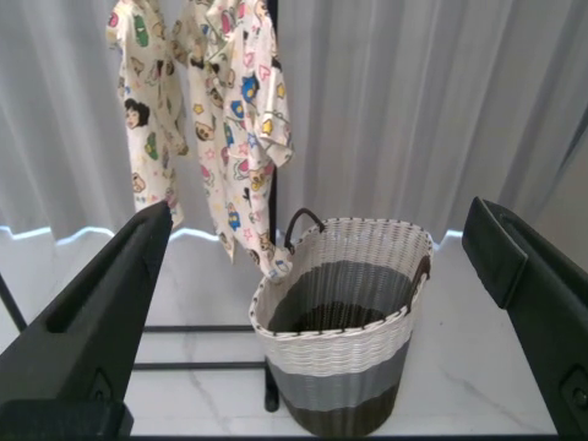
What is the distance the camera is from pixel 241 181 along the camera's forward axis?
80.2 cm

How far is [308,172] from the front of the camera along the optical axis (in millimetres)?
1559

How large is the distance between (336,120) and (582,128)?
925 millimetres

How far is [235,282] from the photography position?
151.2 cm

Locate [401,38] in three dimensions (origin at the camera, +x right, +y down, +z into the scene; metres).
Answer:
(0.358, -0.611, 1.325)

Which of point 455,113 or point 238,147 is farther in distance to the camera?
point 455,113

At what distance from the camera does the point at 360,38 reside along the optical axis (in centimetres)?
130.3

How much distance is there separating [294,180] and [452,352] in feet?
2.742

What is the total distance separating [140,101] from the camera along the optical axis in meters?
0.722

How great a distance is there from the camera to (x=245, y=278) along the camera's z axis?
1.528 metres

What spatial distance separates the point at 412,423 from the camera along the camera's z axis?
1090mm

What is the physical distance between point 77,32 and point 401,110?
1.140 metres

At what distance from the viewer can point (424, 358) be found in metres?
1.260

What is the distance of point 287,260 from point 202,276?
0.712m

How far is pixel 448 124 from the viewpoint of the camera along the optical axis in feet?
4.933

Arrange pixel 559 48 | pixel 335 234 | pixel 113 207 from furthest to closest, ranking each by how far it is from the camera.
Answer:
pixel 113 207 → pixel 559 48 → pixel 335 234

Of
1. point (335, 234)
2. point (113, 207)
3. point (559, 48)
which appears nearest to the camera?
point (335, 234)

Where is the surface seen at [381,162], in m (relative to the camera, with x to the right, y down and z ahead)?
(0.343, -0.231, 1.571)

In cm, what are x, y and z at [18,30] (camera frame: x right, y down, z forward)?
(-89.6, -62.0, 125.2)

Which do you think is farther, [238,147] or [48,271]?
[48,271]

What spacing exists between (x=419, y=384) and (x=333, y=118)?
3.049 ft

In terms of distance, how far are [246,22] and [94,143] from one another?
1120 millimetres

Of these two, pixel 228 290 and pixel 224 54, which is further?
pixel 228 290
